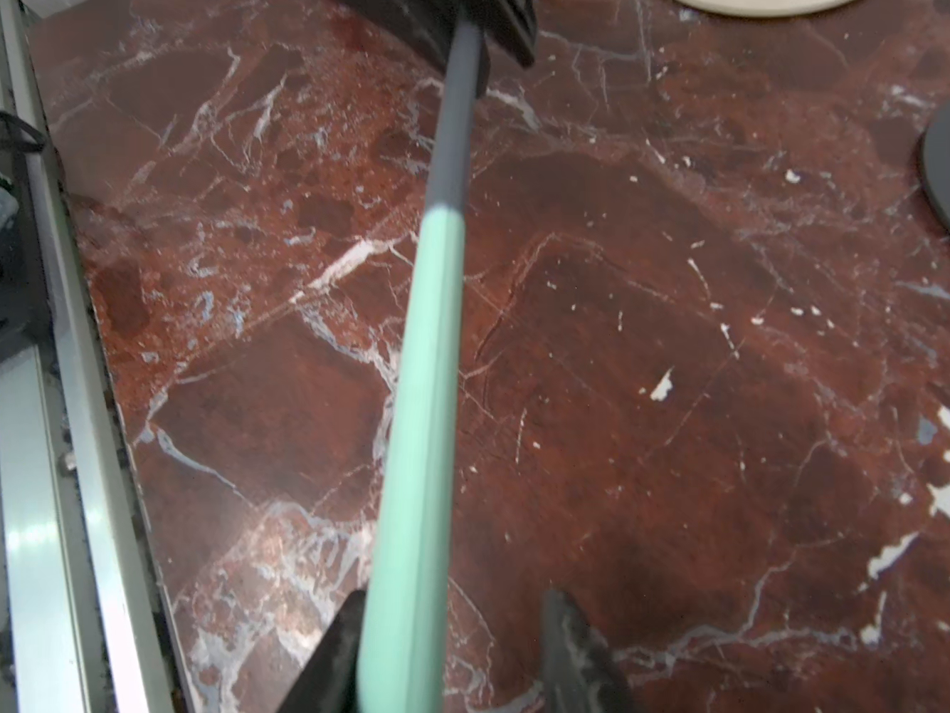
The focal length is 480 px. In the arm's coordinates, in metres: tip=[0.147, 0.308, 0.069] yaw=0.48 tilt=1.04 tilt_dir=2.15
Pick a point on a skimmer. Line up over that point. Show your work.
Skimmer: pixel (415, 387)
Going straight down, the gripper lands at: (488, 630)
Gap right in the image ≈ -0.001 m
Gap up in the image ≈ 0.028 m
Image right, in the arm's axes = (cos(yaw), sin(yaw)) = (cos(0.48), sin(0.48)) = (0.887, 0.462)
Image up, in the arm's axes = (-sin(yaw), cos(yaw)) = (-0.462, 0.887)
Move = gap right × image right + gap up × image up = -0.001 × (0.887, 0.462) + 0.028 × (-0.462, 0.887) = (-0.014, 0.024) m
Target = tip + move = (0.147, 0.308) + (-0.014, 0.024) = (0.133, 0.332) m
Distance to move = √((-0.014)² + 0.024²) = 0.028 m
Lined up before moving (within 0.02 m)? 0.028 ≥ 0.02, so no
